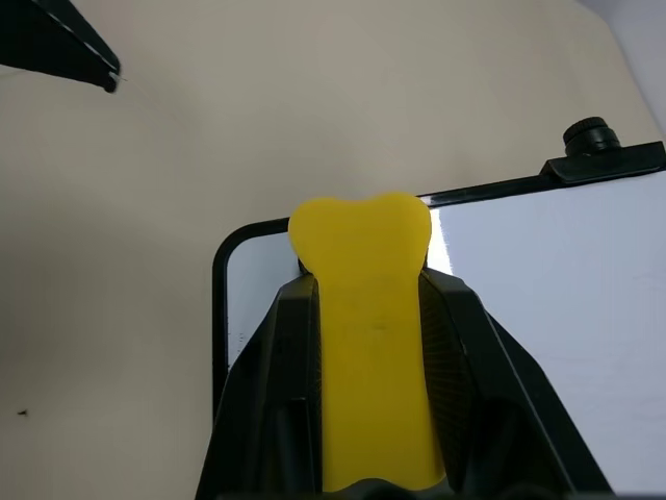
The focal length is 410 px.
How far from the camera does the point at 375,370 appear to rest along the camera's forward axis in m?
0.084

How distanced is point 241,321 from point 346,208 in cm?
4.0

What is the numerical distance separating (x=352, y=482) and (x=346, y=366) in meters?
0.021

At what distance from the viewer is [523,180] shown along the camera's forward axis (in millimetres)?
120

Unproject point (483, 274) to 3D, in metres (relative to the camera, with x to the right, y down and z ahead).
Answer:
(0.042, 0.007, 0.110)

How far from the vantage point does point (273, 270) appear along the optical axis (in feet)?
0.370

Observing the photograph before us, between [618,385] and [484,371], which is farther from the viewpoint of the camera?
[618,385]

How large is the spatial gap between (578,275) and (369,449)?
0.072m

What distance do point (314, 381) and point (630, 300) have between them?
0.294 ft

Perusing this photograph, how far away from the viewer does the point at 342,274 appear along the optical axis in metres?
0.093

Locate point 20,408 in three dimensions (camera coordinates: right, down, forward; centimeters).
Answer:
(-7.2, 3.7, 9.5)

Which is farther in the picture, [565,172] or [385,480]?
[565,172]

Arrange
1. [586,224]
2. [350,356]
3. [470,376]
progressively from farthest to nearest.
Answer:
1. [586,224]
2. [350,356]
3. [470,376]

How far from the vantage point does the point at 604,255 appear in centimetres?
11.0

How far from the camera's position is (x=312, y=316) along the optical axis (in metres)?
0.077

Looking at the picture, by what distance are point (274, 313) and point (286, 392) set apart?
2.0 centimetres

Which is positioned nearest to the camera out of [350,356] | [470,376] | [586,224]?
[470,376]

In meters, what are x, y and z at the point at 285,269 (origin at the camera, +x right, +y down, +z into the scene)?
(-0.012, 0.005, 0.113)

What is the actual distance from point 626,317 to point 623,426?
0.087 ft

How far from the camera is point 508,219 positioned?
115 mm

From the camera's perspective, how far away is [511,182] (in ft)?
0.395

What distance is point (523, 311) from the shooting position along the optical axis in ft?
0.346

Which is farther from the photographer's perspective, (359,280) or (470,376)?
(359,280)
